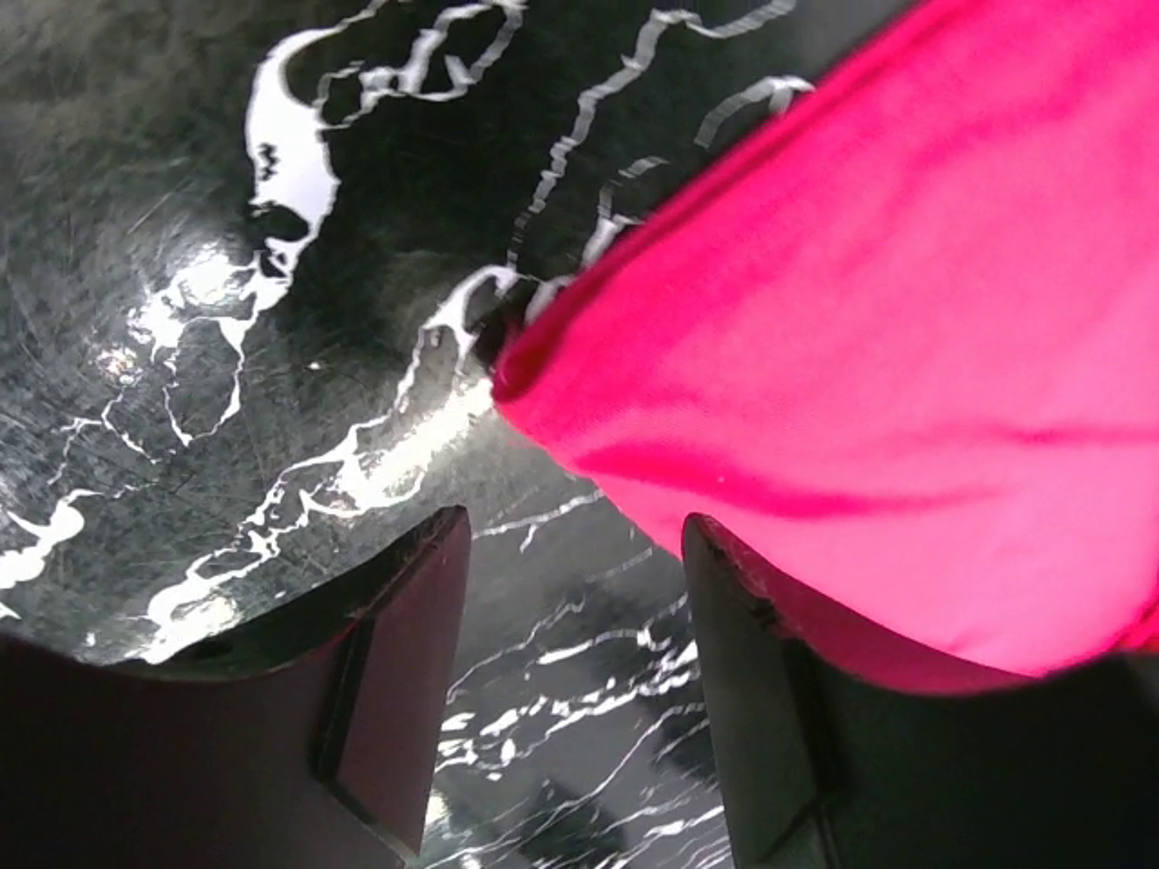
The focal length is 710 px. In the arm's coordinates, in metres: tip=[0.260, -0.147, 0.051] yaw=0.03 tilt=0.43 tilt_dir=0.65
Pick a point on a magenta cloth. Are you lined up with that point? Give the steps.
Magenta cloth: pixel (871, 352)
Spot straight below the gripper: (525, 440)
Gap right in the image ~ 0.105 m
Gap up in the image ~ 0.005 m
Image right, in the arm's axes = (cos(yaw), sin(yaw)) = (cos(0.03), sin(0.03)) = (1.000, 0.030)
Image up, in the arm's axes = (-sin(yaw), cos(yaw)) = (-0.030, 1.000)
Move = gap right * image right + gap up * image up = 0.105 * (1.000, 0.030) + 0.005 * (-0.030, 1.000) = (0.105, 0.008) m
Target = tip + move = (0.260, -0.147) + (0.105, 0.008) = (0.365, -0.139) m
Distance to move = sqrt(0.105**2 + 0.008**2) = 0.105 m
Lined up (within 0.02 m)? 0.105 >= 0.02, so no
